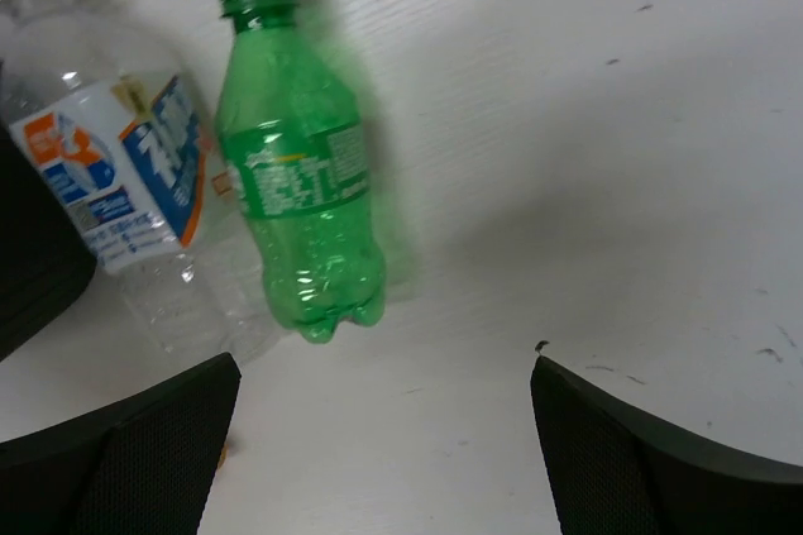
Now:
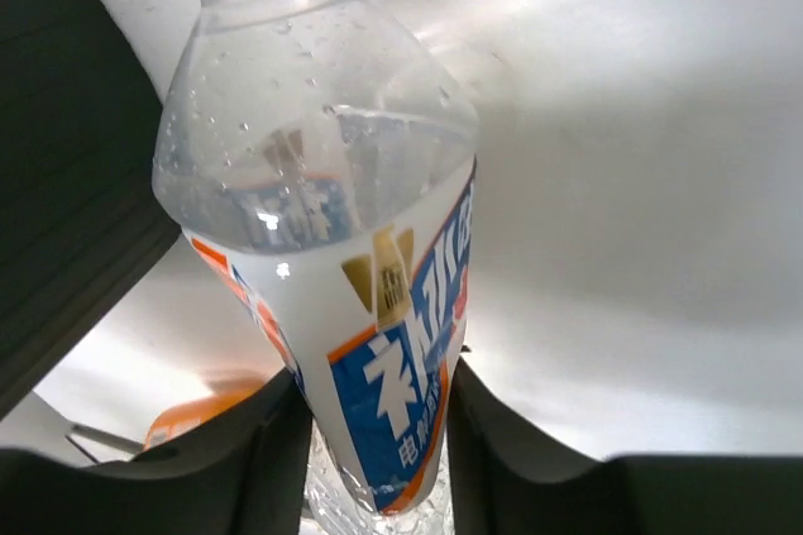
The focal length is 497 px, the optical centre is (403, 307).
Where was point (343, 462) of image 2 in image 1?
moved
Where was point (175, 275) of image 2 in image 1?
[83, 328]
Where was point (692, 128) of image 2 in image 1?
[395, 118]
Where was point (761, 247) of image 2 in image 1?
[453, 177]
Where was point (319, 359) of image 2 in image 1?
moved
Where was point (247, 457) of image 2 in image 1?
on the gripper
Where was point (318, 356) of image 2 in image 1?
moved
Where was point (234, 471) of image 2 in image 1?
on the gripper
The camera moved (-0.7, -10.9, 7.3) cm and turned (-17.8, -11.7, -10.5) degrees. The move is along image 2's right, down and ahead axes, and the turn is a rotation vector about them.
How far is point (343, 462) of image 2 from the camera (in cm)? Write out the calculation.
Match in image 1: it moved, so can't triangulate
Depth by eye ≈ 10.9 cm
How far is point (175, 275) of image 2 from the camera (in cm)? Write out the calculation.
Match in image 1: (83, 328)
Lens distortion: small
Corrected for the turn = (83, 328) rotated by (17.8, 11.7, 10.5) degrees = (215, 129)
Shift in y = 129 − 275 = -146 px
Pixels from centre = 129 − 307 = -178 px
Depth = (focal length × move down − pixels from centre × move ahead) / shift = (497 × (-10.9) − (-178) × 7.3) / (-146) = (-5417.3 − (-1299.4)) / (-146) = -4117.9 / (-146) = 28.2 cm
